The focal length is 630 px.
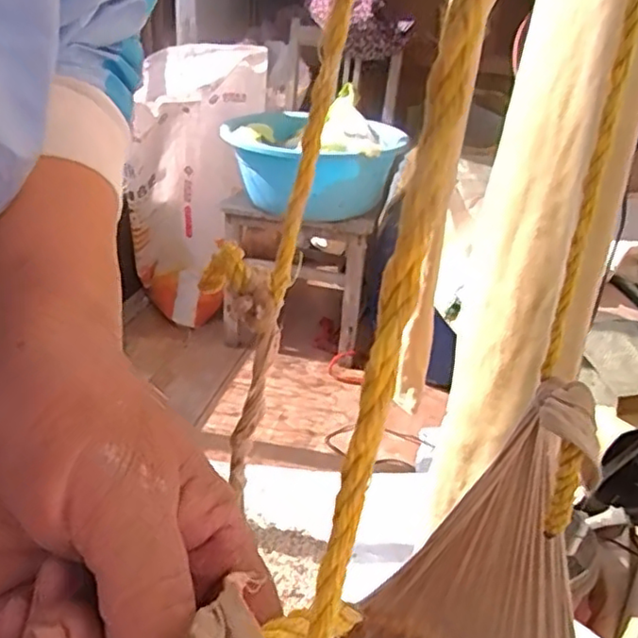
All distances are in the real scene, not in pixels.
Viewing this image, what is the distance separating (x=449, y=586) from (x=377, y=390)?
31.8 centimetres

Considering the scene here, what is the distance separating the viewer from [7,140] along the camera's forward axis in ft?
0.606

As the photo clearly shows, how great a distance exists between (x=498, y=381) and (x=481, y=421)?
0.035 meters

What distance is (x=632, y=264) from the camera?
53.71 inches

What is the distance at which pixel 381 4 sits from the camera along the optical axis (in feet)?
5.669

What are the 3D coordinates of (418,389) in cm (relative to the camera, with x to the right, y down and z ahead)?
(13.7, 9.7, 87.6)

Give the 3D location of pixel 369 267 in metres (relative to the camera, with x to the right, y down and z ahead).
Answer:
(0.144, -0.146, 1.807)

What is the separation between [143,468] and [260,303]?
0.065 meters

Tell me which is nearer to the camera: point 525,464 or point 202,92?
point 525,464

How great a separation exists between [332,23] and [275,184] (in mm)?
1442

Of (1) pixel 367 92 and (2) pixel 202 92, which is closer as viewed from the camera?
(2) pixel 202 92

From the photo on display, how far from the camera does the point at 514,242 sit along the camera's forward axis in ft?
1.230

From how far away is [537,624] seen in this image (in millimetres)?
341

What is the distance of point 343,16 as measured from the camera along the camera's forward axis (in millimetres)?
154

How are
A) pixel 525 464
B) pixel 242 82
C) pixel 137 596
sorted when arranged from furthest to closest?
pixel 242 82 > pixel 525 464 > pixel 137 596

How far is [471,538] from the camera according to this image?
0.333m

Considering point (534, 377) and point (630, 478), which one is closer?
point (534, 377)

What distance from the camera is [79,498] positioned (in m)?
0.147

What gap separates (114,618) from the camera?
14.1 centimetres

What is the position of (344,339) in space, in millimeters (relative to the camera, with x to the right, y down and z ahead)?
(72, 59, 1831)

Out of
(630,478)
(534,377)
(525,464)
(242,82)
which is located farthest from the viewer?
(242,82)

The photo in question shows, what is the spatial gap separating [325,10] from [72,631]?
192.8 cm

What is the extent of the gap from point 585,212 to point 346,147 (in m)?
1.546
